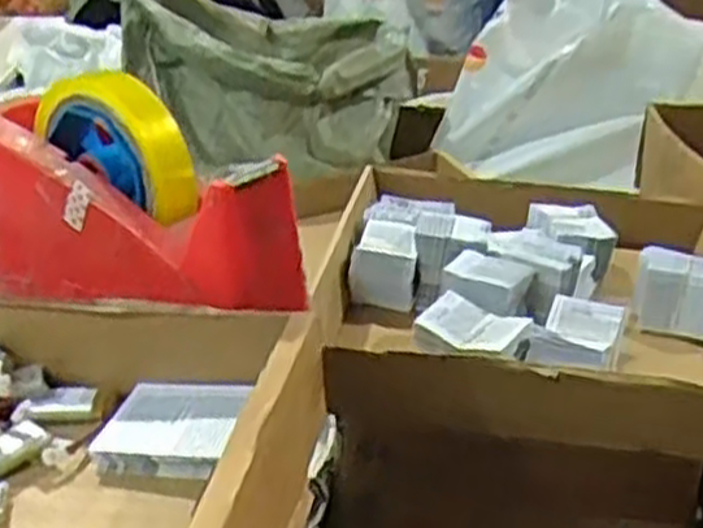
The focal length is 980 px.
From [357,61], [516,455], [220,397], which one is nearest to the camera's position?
[220,397]

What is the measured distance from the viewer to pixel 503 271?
75.5 cm

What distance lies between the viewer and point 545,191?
3.184 feet

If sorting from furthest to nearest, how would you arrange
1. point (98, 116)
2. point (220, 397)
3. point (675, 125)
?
point (675, 125) → point (98, 116) → point (220, 397)

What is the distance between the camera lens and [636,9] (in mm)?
1369

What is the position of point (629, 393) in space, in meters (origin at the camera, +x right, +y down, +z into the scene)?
(0.188, 0.087, 0.653)

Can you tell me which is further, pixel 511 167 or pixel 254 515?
pixel 511 167

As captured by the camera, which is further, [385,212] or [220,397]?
[385,212]

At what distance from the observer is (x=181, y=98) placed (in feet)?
4.534

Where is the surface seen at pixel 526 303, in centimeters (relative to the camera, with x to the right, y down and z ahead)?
(13.9, 3.1, 77.1)

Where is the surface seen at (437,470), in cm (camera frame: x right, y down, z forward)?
(6.9, 16.6, 78.7)

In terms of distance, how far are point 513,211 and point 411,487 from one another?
0.334 metres

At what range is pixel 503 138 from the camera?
1.563 metres

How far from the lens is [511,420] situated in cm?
66.3

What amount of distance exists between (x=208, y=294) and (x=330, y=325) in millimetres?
359

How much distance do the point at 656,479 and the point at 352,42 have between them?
1057mm

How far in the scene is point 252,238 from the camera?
44.0 centimetres

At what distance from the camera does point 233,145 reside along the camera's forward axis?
4.402 feet

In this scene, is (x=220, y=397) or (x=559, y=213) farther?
(x=559, y=213)

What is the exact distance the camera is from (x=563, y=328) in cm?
74.3

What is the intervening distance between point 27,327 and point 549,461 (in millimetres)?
439

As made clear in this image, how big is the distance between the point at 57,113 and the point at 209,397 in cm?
17.1

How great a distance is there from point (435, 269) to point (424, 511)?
203mm
